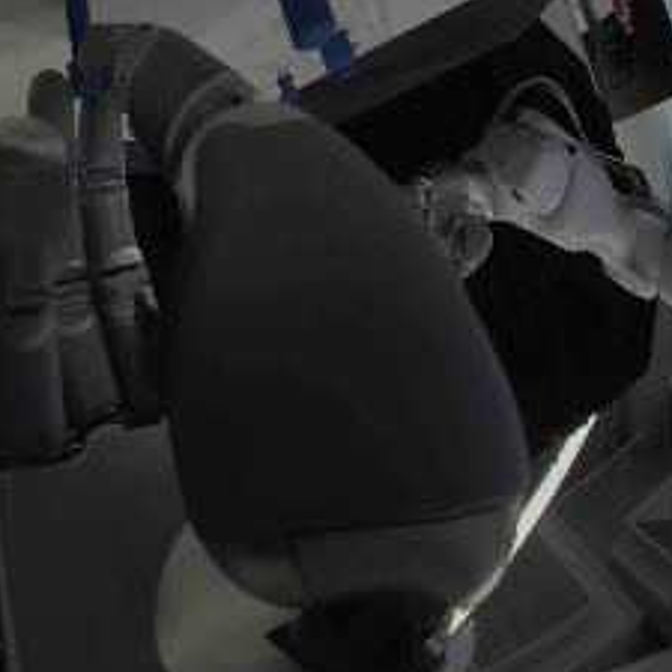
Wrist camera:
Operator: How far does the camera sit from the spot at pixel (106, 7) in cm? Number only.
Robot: 10
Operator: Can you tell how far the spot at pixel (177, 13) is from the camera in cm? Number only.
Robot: 13
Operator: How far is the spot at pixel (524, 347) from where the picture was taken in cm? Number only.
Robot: 141
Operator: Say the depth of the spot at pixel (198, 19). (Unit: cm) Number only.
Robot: 14
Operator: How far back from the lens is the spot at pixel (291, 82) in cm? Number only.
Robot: 28
